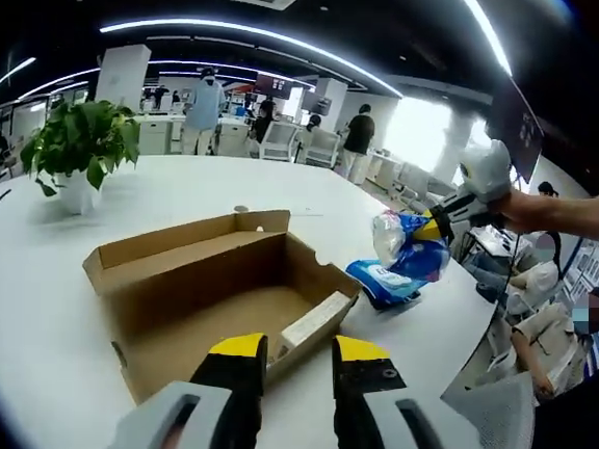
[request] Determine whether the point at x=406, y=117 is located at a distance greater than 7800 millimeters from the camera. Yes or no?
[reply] no
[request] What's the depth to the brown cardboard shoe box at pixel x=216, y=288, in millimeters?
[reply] 289 millimeters
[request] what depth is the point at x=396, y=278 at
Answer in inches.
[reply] 15.6 inches
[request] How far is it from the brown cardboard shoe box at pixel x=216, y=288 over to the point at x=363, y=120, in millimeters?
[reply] 3270 millimeters
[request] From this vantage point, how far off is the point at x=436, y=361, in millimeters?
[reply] 274 millimeters
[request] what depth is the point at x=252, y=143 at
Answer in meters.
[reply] 2.663 meters
